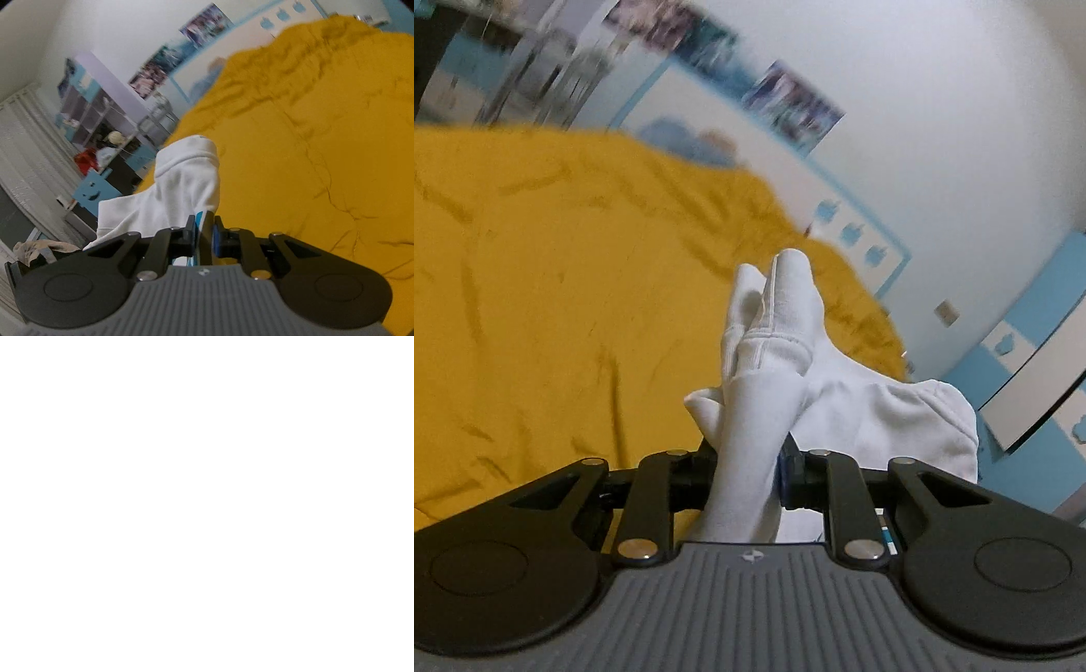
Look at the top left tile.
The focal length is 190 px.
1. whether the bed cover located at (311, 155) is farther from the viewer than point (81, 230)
No.
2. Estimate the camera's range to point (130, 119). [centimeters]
188.0 cm.
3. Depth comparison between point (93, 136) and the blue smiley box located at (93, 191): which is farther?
Point (93, 136).
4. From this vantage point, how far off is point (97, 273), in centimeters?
5.2 cm.
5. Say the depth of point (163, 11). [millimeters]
1249 mm.
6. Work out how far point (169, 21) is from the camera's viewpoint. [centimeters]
131.3 cm.
